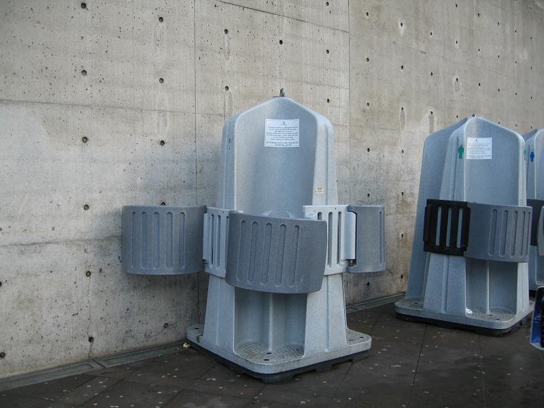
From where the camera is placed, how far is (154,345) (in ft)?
13.4

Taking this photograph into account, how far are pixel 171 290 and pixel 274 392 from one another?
4.31ft

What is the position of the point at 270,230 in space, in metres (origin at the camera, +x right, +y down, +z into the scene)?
(-0.01, 0.16, 3.24)

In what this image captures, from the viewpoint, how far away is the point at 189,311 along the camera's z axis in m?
4.29

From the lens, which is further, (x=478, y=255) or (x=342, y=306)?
(x=478, y=255)

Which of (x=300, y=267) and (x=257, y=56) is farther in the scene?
(x=257, y=56)

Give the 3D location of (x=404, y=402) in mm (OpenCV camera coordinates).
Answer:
(745, 1120, 3072)

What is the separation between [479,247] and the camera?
4.43m

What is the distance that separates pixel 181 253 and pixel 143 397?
3.32 ft

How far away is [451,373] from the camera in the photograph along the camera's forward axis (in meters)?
3.54

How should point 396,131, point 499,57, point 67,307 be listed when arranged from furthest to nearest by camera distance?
point 499,57, point 396,131, point 67,307

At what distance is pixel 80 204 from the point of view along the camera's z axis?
372 centimetres

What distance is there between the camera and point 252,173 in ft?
12.5

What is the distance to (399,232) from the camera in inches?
234

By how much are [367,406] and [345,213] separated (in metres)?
1.27

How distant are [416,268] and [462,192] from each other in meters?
0.92

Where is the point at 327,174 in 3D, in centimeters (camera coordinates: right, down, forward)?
(37, -20, 366)

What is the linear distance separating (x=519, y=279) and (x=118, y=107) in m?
3.57

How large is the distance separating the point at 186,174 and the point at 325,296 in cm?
144

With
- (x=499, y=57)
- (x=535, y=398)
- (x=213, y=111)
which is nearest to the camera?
(x=535, y=398)

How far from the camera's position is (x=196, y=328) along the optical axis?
13.5 feet

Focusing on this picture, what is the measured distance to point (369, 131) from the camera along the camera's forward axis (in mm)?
5570

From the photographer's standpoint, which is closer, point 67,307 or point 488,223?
point 67,307
